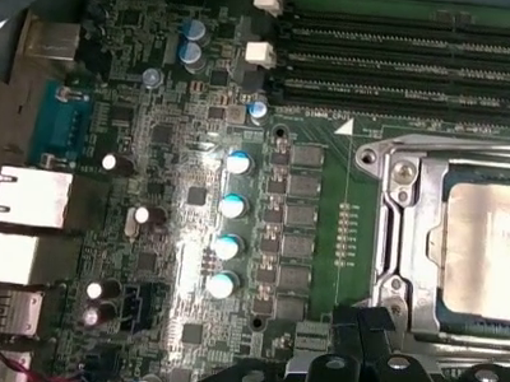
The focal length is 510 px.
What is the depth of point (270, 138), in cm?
18.5
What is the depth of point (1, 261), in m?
0.149
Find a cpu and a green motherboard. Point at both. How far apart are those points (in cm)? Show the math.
Cpu: pixel (504, 261), depth: about 16.8 cm
Green motherboard: pixel (305, 194), depth: about 17.4 cm
Difference in the image plane: about 7.0 cm
Depth difference = 17.4 - 16.8 = 0.6 cm
Distance = sqrt(difference in the image plane^2 + depth difference^2) = sqrt(7.0^2 + 0.6^2) = 7.0 cm
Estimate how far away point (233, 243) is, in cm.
16.9
